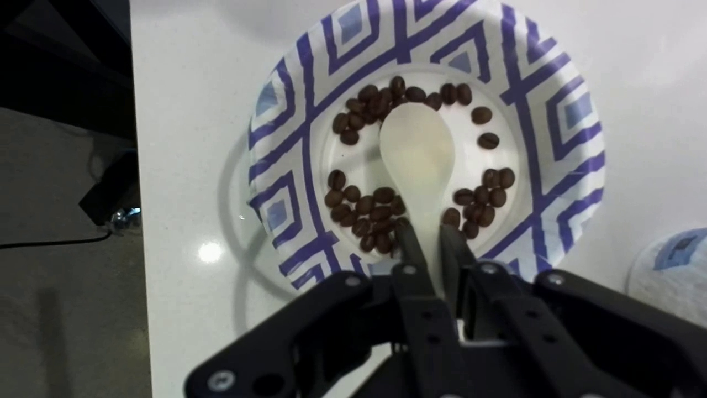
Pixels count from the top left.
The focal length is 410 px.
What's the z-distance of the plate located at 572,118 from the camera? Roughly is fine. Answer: roughly 16 cm
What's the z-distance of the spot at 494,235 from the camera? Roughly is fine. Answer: roughly 19 cm
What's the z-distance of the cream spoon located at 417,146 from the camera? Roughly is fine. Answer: roughly 18 cm
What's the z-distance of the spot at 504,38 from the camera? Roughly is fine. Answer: roughly 16 cm
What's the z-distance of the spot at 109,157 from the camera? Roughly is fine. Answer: roughly 113 cm
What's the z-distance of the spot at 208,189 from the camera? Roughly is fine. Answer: roughly 22 cm
